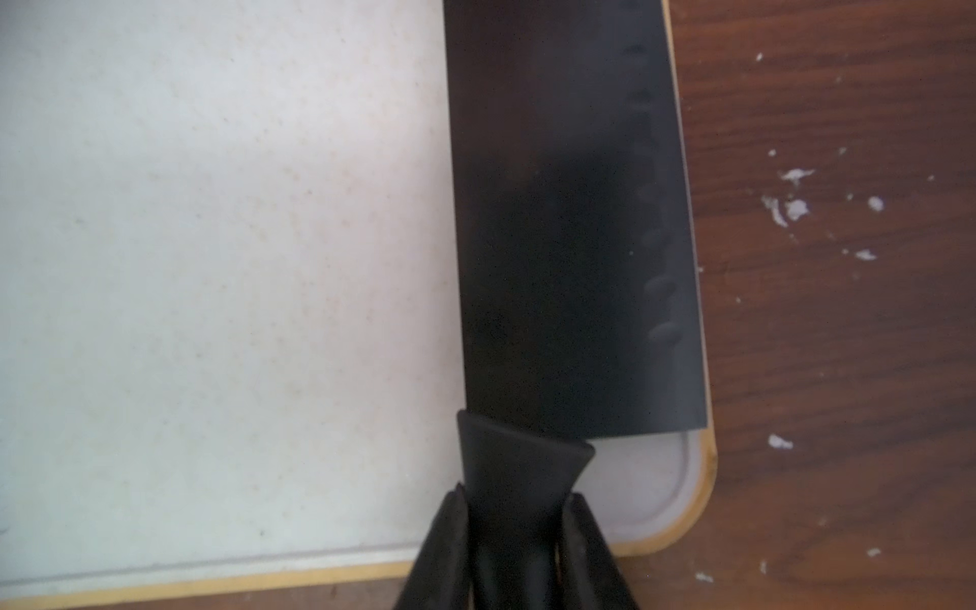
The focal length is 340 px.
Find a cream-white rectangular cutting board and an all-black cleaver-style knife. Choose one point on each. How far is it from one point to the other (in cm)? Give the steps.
Cream-white rectangular cutting board: pixel (232, 384), depth ≈ 10.7 cm
All-black cleaver-style knife: pixel (581, 314), depth ≈ 9.5 cm
Difference in the image plane ≈ 10.8 cm
Depth difference = 10.7 − 9.5 = 1.2 cm
Straight-line distance = √(difference in the image plane² + depth difference²) = √(10.8² + 1.2²) = 10.9 cm
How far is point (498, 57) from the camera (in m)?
0.099
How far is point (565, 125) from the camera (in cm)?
9.8
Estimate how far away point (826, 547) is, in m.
0.103
